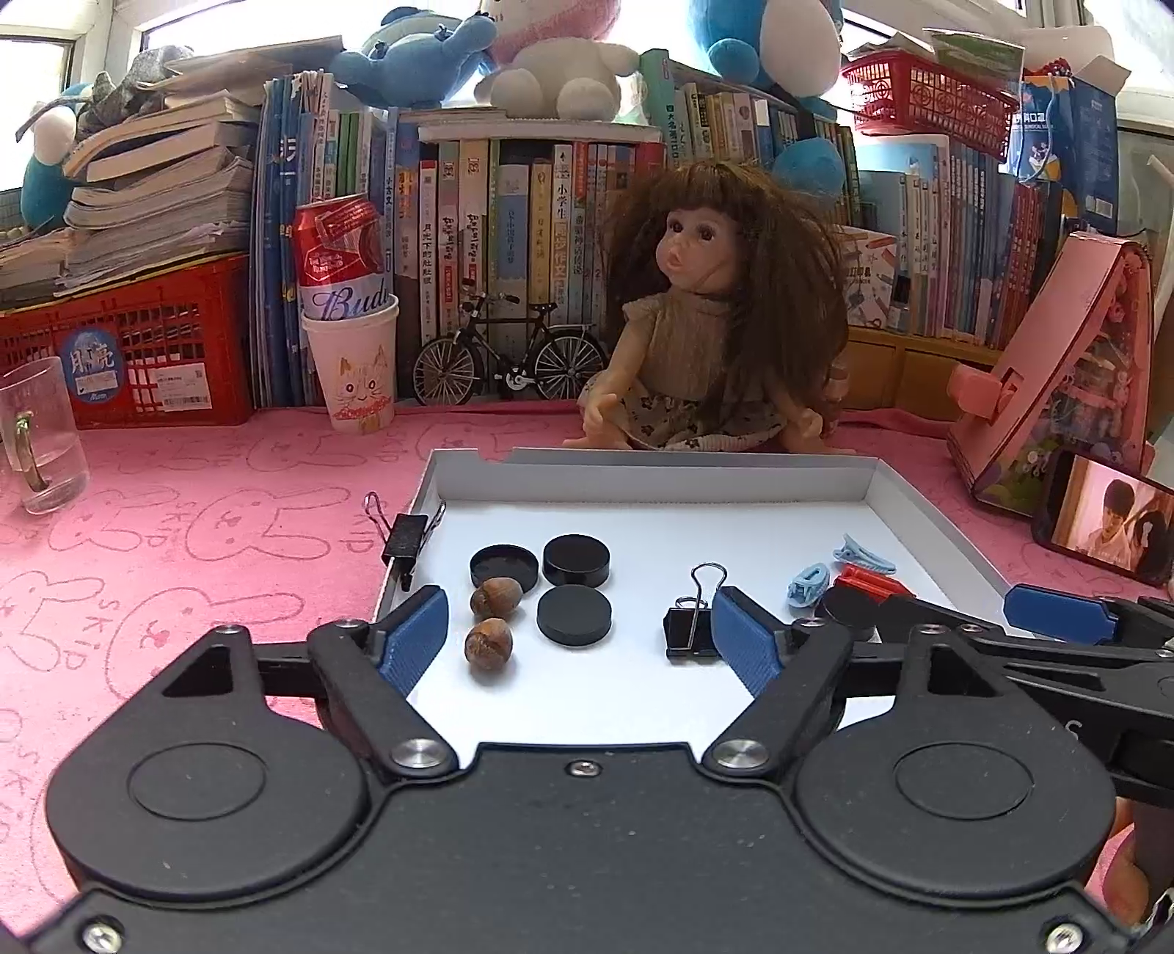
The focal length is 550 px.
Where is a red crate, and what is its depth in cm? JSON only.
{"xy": [125, 346], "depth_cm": 37.2}
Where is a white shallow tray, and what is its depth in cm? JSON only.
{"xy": [661, 467], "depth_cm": 33.5}
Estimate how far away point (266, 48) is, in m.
0.316
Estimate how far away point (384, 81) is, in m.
0.384
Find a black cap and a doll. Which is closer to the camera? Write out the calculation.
Black cap: pixel (574, 615), depth: about 23.7 cm
Doll: pixel (723, 323), depth: about 38.2 cm
Comparison: 23.7 < 38.2
Closer: black cap
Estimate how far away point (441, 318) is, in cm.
47.0
